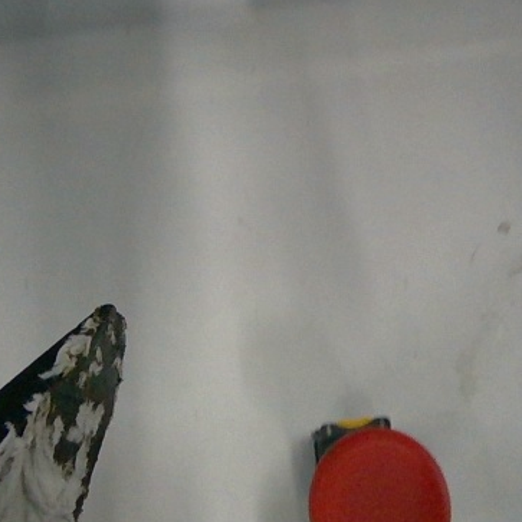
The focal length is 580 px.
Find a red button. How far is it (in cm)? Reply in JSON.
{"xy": [378, 482], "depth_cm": 15.1}
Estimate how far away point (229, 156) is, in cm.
27.0
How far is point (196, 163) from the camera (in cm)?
26.8
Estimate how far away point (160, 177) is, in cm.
26.5
